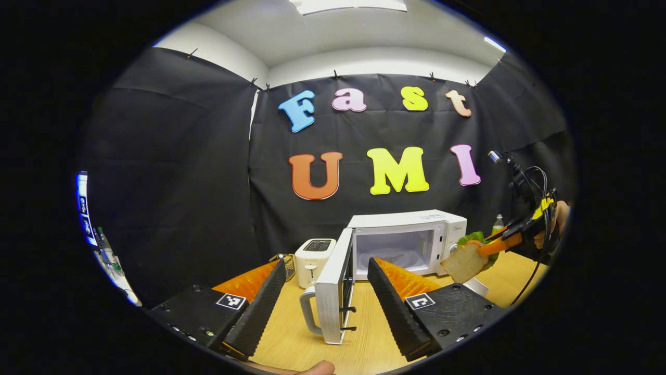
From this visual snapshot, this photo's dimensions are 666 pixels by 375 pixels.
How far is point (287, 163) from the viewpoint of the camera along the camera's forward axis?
947mm

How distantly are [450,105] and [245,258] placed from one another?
5.645 feet

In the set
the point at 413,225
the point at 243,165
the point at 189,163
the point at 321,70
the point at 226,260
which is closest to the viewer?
the point at 413,225

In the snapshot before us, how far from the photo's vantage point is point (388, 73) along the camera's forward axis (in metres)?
0.94

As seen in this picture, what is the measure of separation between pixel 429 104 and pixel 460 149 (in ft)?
1.34

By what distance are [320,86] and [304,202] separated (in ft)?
3.00

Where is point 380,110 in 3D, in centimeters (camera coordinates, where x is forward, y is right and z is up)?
(91.0, 31.6, 57.0)

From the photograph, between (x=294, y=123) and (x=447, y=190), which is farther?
(x=294, y=123)

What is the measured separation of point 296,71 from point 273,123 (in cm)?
69.9

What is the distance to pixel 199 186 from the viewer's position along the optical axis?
620 mm

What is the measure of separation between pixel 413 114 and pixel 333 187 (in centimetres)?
74.5

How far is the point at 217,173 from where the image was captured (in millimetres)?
722

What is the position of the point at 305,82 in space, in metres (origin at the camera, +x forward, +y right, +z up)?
(0.994, -0.190, 0.908)

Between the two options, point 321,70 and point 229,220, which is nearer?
point 229,220

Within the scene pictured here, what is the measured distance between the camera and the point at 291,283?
0.50m

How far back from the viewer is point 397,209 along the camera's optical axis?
2.777 ft

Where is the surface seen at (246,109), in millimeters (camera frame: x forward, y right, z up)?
(887, -558, 609)

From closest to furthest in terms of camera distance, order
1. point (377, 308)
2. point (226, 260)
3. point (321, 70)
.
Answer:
point (377, 308), point (226, 260), point (321, 70)

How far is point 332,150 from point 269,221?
600 mm

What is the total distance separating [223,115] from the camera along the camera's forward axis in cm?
73.4

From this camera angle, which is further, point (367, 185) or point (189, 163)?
point (367, 185)

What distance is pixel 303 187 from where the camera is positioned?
0.92 m

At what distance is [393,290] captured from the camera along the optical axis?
0.268 feet
